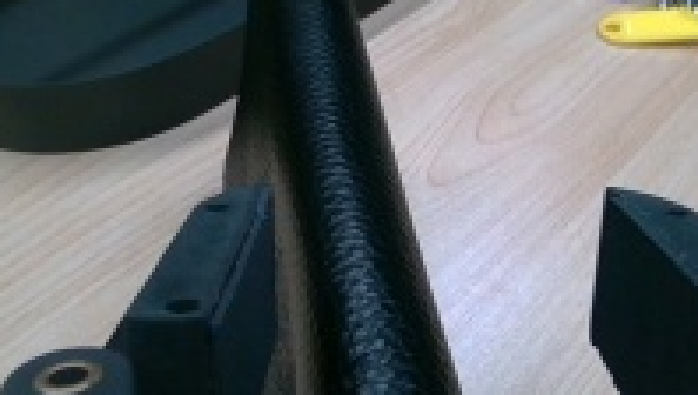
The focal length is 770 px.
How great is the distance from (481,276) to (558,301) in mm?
24

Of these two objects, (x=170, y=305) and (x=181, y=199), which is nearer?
(x=170, y=305)

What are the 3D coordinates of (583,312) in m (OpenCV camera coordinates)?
(0.069, 0.034, 0.222)

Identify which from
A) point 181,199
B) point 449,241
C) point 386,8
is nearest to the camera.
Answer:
point 449,241

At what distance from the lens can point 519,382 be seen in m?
0.21

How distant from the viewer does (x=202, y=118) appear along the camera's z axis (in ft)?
0.99

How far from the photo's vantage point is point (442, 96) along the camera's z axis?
0.30 meters

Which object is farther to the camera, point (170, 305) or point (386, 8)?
point (386, 8)

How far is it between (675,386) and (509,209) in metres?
0.17

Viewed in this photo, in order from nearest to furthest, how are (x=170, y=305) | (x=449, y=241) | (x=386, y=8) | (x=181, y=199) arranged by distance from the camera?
(x=170, y=305)
(x=449, y=241)
(x=181, y=199)
(x=386, y=8)

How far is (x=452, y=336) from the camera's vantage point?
0.22m

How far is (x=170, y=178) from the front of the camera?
277 mm

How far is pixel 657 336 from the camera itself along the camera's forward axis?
0.280 feet

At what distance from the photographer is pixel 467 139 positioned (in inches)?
11.11

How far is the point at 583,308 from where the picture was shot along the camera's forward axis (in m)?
0.22

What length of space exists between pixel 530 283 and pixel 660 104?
0.11 meters

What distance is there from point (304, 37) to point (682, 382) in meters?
0.13

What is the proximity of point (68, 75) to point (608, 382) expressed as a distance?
249 millimetres

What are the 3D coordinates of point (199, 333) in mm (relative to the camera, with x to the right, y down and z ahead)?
(-14, 13, 71)

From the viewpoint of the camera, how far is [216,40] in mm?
289

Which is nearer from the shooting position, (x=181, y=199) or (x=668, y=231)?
(x=668, y=231)

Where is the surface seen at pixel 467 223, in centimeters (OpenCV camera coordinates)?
(3.9, 0.9, 25.1)

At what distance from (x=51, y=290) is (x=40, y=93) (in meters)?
0.07
